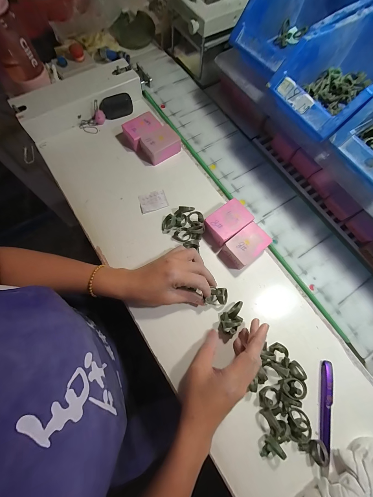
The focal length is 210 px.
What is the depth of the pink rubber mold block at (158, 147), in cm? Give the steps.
Edge pixels: (144, 154), (178, 135)
Real size ≈ 7.7 cm
Size in the image = √((178 − 144)² + (154 − 135)²) = 39 px
Distance from the camera = focal length × real size / size in the image = 210 × 7.7 / 39 = 41.5 cm
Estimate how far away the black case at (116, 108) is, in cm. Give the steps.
Edge pixels: (99, 109), (131, 100)
Real size ≈ 7.2 cm
Size in the image = √((131 − 99)² + (109 − 100)²) = 33 px
Distance from the camera = focal length × real size / size in the image = 210 × 7.2 / 33 = 45.8 cm
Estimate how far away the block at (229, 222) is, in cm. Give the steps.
Edge pixels: (210, 234), (245, 207)
Real size ≈ 7.9 cm
Size in the image = √((245 − 210)² + (234 − 207)²) = 44 px
Distance from the camera = focal length × real size / size in the image = 210 × 7.9 / 44 = 37.7 cm
